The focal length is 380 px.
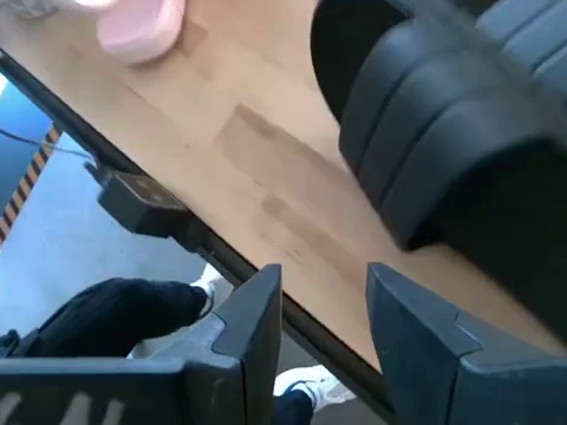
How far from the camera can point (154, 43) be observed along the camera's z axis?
1.086ft

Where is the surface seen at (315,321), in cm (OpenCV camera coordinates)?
(2.3, 7.6, 26.7)

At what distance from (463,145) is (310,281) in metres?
0.150

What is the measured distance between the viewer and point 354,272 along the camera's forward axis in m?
0.259

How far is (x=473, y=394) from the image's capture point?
0.054 metres

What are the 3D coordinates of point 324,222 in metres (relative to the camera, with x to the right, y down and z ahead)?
(0.029, 0.007, 0.272)

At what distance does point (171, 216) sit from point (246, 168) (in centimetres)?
6.8

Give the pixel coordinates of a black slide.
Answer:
(499, 154)

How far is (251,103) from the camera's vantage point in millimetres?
307

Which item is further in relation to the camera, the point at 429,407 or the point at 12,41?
the point at 12,41

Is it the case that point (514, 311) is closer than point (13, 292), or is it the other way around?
point (514, 311)

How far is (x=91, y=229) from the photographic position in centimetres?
146.9

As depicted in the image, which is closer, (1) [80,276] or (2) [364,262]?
(2) [364,262]

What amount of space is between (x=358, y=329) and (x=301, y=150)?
13.3 centimetres

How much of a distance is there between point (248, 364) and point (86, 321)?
680 millimetres

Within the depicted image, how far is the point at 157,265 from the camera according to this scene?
1.330 meters

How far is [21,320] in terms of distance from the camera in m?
1.544

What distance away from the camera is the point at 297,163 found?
285 millimetres
